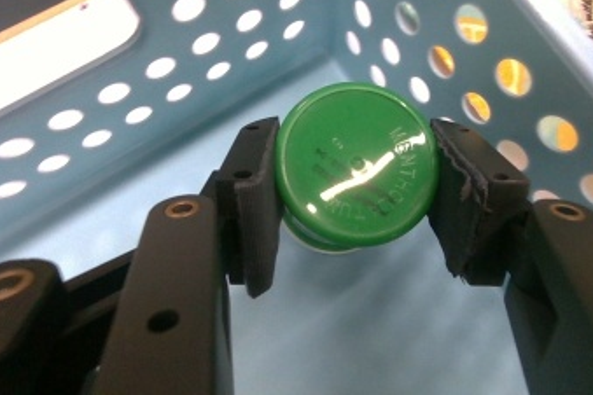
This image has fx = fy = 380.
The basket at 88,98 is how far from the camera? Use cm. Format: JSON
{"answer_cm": 10}
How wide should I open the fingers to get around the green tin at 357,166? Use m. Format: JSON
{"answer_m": 0.04}
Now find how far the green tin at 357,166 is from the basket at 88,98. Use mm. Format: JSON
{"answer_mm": 78}
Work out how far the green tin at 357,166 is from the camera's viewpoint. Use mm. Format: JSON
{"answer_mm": 83}
